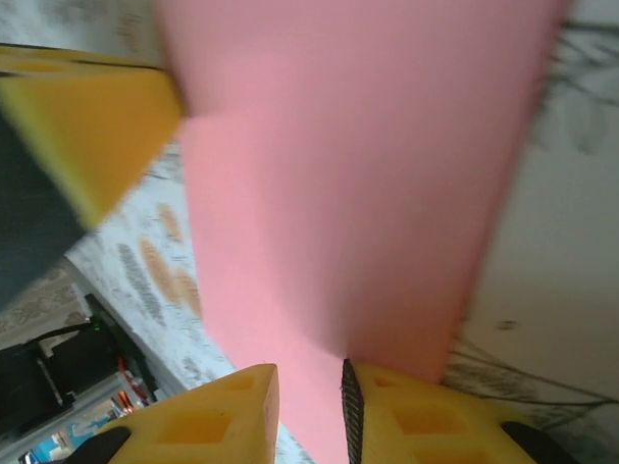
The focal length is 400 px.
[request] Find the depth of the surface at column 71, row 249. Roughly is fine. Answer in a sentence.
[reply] Measured from the camera, the surface at column 71, row 249 is 9 cm away.
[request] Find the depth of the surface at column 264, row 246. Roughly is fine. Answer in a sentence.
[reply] Measured from the camera, the surface at column 264, row 246 is 11 cm away.
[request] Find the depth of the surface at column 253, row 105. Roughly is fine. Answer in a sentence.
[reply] Measured from the camera, the surface at column 253, row 105 is 9 cm away.
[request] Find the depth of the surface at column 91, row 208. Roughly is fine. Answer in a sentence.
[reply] Measured from the camera, the surface at column 91, row 208 is 9 cm away.
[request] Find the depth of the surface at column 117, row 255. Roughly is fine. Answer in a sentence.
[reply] Measured from the camera, the surface at column 117, row 255 is 28 cm away.
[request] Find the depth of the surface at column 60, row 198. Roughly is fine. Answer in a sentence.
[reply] Measured from the camera, the surface at column 60, row 198 is 8 cm away.
